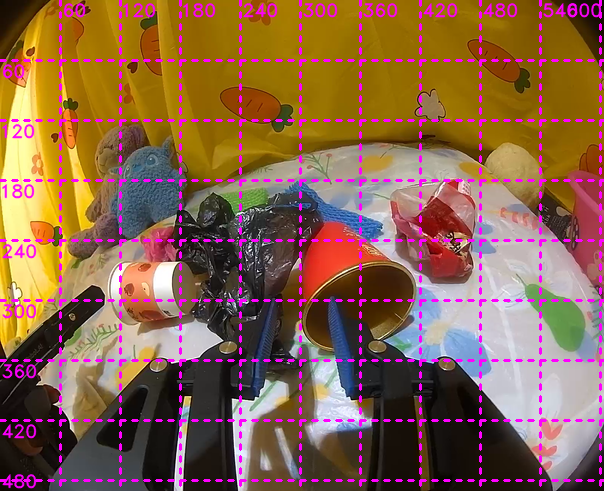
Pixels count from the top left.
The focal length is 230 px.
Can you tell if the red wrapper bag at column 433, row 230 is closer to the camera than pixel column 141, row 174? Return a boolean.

True

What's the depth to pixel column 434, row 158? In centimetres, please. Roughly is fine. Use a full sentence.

Pixel column 434, row 158 sits 32 cm from the camera.

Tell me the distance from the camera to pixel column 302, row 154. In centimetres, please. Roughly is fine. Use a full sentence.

The range from the camera to pixel column 302, row 154 is 47 cm.

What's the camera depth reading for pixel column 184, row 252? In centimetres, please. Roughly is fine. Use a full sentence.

As far as I can tell, pixel column 184, row 252 is 24 cm from the camera.

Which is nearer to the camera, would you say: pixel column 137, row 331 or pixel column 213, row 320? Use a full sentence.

Between pixel column 137, row 331 and pixel column 213, row 320, the one that comes first in depth is pixel column 213, row 320.

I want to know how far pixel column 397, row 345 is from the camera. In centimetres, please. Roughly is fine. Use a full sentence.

Pixel column 397, row 345 lies at roughly 14 cm from the camera.

